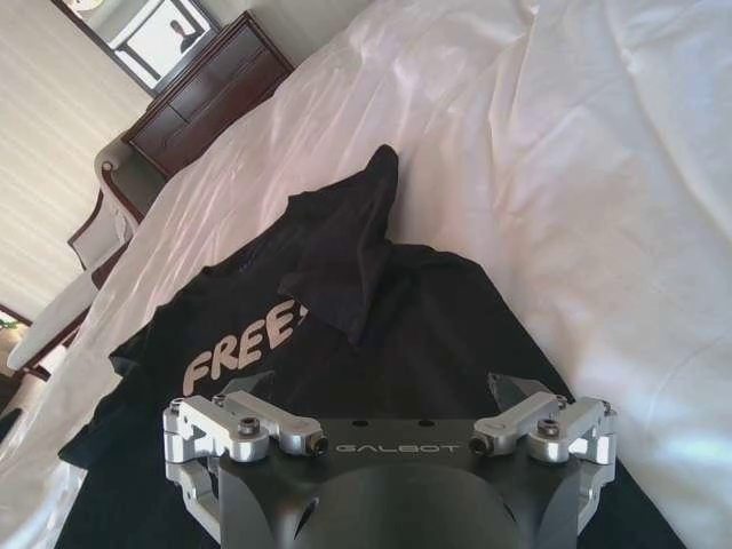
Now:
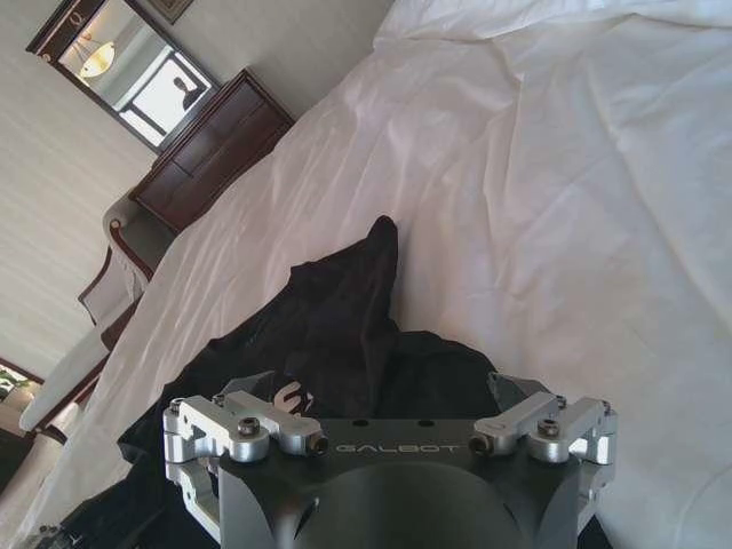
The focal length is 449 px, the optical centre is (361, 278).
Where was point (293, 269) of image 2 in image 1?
[290, 198]
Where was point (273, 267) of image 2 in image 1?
[270, 199]
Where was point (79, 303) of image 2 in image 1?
[69, 247]
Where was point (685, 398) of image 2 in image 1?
[672, 292]
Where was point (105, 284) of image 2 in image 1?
[96, 228]
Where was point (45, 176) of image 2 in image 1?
[34, 113]
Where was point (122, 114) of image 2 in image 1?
[118, 53]
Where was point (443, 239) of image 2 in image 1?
[444, 165]
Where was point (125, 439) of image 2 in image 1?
[116, 353]
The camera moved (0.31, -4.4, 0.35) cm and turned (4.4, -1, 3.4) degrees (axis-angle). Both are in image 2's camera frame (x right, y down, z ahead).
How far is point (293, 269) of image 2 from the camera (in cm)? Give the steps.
In image 1: (290, 198)
Lens distortion: small
Corrected for the turn = (290, 198) rotated by (-4.4, 1, -3.4) degrees = (295, 237)
Shift in y = 237 - 269 = -32 px
Pixels from centre = 237 - 278 = -41 px
Depth = (focal length * move down - pixels from centre * move ahead) / shift = (449 * (-4.4) - (-41) * 0.35) / (-32) = (-1975.6 - (-14.35)) / (-32) = -1961.25 / (-32) = 61.3 cm
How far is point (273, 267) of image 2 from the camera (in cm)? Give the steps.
In image 1: (270, 199)
Lens distortion: small
Corrected for the turn = (270, 199) rotated by (-4.4, 1, -3.4) degrees = (276, 240)
Shift in y = 240 - 267 = -27 px
Pixels from centre = 240 - 278 = -38 px
Depth = (focal length * move down - pixels from centre * move ahead) / shift = (449 * (-4.4) - (-38) * 0.35) / (-27) = (-1975.6 - (-13.3)) / (-27) = -1962.3 / (-27) = 72.7 cm
